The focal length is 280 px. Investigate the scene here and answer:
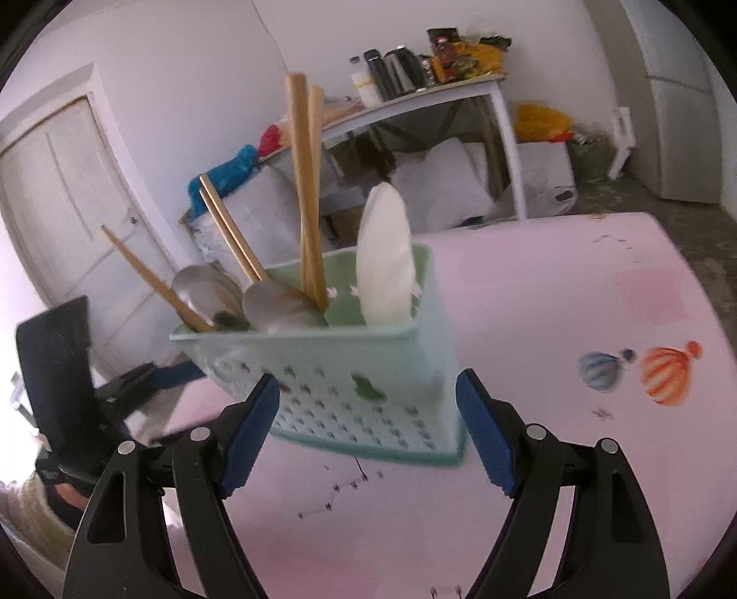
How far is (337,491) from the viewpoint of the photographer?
0.612ft

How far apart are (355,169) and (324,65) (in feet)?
3.633

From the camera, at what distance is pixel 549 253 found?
0.303 m

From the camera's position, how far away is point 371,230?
11.4cm

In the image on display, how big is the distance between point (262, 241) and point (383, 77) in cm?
77.6

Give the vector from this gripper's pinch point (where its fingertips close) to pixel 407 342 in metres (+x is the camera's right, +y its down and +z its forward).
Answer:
(0.014, -0.023, -0.028)

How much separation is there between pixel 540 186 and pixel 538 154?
0.199m

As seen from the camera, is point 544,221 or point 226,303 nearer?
point 226,303

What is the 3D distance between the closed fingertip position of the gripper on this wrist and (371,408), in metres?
0.022

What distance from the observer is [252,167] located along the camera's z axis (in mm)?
1081

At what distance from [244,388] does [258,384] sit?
3.40 inches

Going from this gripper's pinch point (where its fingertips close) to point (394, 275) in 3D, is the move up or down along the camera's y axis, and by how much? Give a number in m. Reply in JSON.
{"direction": "up", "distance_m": 0.048}

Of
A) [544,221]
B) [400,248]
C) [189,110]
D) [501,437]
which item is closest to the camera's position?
[501,437]

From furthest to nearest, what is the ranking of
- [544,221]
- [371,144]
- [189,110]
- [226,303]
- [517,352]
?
[371,144] > [189,110] > [544,221] > [517,352] > [226,303]

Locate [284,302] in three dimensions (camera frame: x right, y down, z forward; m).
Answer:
(-0.041, -0.001, 0.143)

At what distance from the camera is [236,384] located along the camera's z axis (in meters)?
0.178

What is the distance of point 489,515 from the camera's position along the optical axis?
133 mm

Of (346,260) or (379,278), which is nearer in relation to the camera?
(379,278)

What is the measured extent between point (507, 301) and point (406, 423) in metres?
0.195

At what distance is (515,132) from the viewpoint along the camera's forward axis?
1.390m

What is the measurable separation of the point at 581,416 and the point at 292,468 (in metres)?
0.243

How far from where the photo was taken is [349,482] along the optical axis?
0.190m

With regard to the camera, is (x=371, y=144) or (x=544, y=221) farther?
(x=371, y=144)

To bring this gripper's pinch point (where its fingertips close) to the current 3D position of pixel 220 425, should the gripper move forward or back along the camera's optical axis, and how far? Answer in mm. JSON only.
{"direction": "back", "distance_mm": 51}

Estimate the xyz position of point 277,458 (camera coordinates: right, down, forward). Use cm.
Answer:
(-8.2, 14.4, 22.9)

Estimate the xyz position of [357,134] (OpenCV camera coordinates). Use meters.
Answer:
(-0.051, -1.184, 1.729)

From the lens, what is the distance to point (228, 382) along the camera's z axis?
18.0 cm
